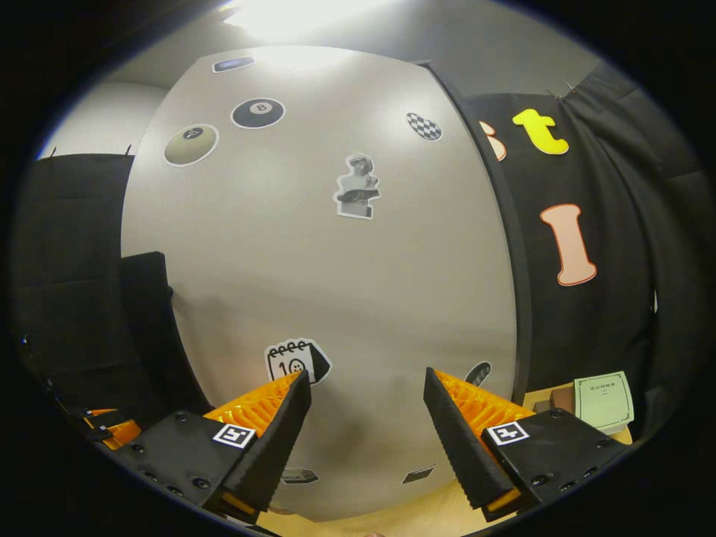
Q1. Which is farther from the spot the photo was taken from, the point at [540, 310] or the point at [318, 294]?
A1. the point at [540, 310]

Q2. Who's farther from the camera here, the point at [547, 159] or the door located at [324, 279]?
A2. the point at [547, 159]

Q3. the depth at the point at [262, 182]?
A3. 15.7 centimetres

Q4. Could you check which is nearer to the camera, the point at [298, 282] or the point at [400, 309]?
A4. the point at [298, 282]

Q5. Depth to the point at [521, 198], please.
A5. 50.6 centimetres

